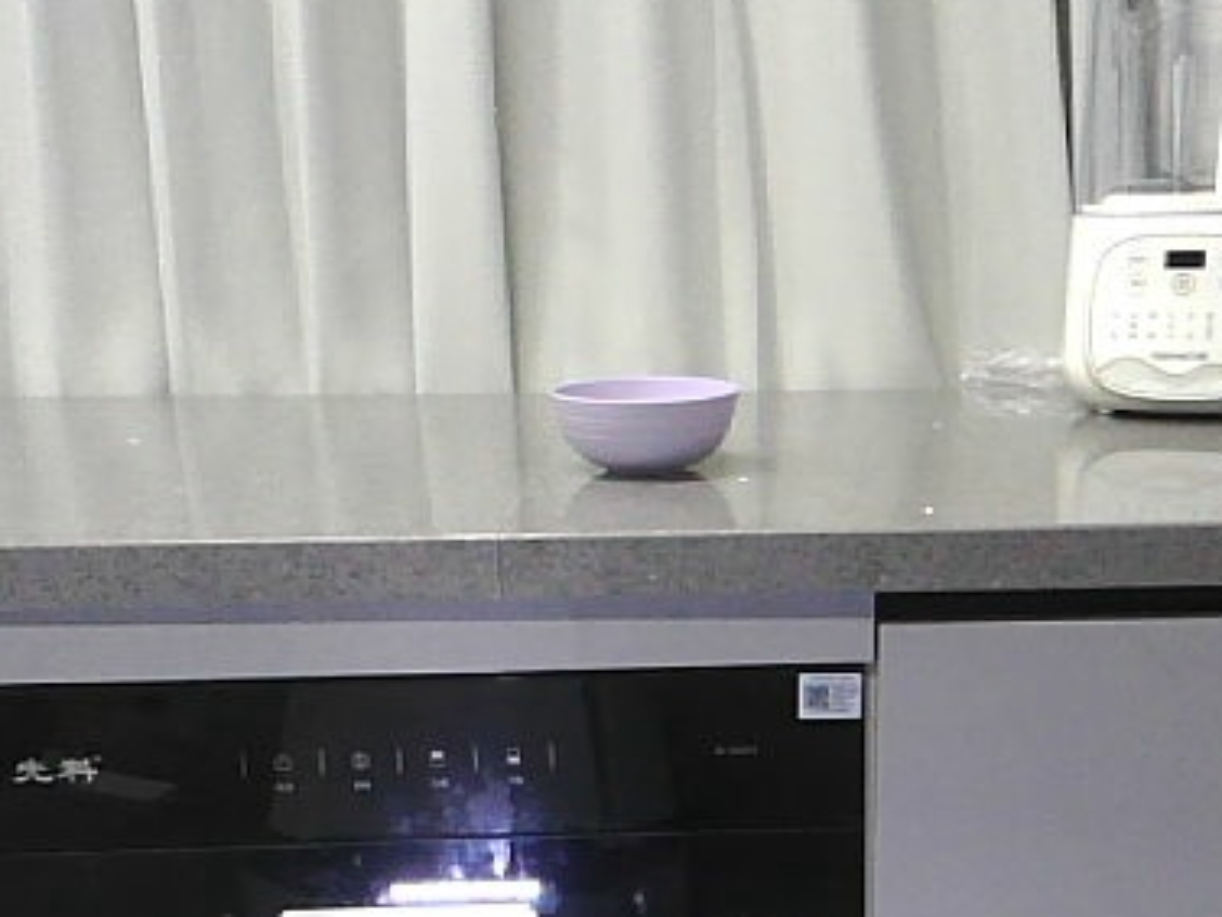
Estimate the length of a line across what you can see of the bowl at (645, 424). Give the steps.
True size ≈ 11.6 cm
Opposite edges: (560, 424), (729, 424)
Size in pixels = 729 - 560 = 169 px
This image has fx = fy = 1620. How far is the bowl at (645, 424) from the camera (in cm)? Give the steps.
Depth = focal length × true size / size in pixels = 1620 × 11.6 / 169 = 111.2 cm
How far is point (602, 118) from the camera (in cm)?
151.6
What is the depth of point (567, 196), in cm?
154.0
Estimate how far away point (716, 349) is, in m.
1.573
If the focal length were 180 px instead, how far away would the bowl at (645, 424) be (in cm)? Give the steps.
Depth = focal length × true size / size in pixels = 180 × 11.6 / 169 = 12.4 cm
